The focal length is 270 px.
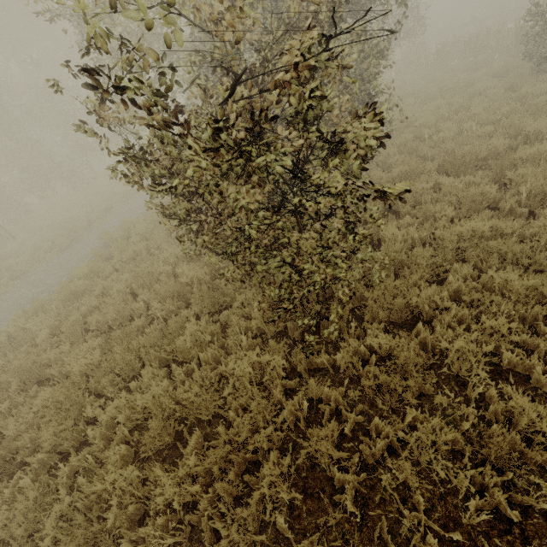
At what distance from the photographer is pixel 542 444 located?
2822 millimetres

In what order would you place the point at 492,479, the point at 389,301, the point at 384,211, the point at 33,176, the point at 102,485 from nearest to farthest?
1. the point at 492,479
2. the point at 102,485
3. the point at 389,301
4. the point at 384,211
5. the point at 33,176

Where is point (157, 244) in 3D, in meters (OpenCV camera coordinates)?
(-3.67, -0.91, 8.66)

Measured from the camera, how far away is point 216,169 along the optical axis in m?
2.27

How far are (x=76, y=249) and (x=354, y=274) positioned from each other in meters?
12.1

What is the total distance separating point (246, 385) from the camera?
4094 mm

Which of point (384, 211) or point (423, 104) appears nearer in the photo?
point (384, 211)

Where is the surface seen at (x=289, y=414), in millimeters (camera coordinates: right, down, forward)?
(205, 1831, 3541)

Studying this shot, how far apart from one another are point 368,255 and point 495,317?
1.89 meters

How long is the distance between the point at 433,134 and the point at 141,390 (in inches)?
444

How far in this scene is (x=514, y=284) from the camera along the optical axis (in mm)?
3717

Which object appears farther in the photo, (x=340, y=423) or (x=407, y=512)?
(x=340, y=423)

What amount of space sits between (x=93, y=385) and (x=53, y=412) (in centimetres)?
72

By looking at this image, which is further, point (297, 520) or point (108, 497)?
point (108, 497)

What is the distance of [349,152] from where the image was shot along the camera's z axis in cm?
192

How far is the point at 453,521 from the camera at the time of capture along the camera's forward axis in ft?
8.45

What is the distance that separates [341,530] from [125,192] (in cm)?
1745

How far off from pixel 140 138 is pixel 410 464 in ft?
16.5

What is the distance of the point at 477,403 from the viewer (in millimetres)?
3252

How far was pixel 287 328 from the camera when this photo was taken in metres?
4.96

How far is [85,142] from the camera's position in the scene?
18172 mm

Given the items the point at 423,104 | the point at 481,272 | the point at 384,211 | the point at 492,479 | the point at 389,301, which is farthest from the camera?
the point at 423,104

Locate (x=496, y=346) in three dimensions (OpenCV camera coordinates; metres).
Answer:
(2.91, 0.96, 3.58)
